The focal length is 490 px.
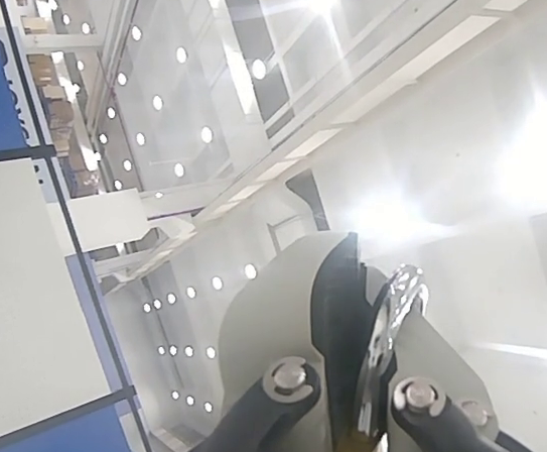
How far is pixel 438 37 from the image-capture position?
440.2 cm

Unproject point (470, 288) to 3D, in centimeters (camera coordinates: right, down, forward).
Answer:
(208.7, 64.5, 485.1)

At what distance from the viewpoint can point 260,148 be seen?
7066 millimetres

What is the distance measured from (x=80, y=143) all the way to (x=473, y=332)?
6.96 metres

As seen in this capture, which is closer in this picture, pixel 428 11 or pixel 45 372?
pixel 45 372

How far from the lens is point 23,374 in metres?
2.62

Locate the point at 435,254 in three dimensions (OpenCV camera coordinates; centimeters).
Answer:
(179.8, 30.7, 519.5)

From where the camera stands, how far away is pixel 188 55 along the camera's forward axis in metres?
7.60

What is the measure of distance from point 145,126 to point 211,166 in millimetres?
1616

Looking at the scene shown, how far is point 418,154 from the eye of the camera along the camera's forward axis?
5207mm

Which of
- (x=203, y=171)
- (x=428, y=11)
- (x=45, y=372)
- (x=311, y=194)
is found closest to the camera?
(x=45, y=372)

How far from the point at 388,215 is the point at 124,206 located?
4326 millimetres

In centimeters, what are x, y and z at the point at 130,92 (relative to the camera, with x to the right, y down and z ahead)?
(-239.8, -225.8, 908.3)

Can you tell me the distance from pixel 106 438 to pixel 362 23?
15.290 ft

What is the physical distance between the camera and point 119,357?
2.80 meters

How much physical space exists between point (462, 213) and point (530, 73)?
1.49 m

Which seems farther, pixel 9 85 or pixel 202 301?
pixel 202 301

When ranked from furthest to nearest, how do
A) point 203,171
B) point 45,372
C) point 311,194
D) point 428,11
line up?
point 203,171
point 311,194
point 428,11
point 45,372

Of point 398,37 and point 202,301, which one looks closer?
point 398,37

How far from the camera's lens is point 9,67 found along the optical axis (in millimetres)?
2794

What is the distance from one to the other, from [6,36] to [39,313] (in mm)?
1438

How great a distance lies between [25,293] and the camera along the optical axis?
8.779 feet

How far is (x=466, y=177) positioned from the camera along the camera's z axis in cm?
472.9
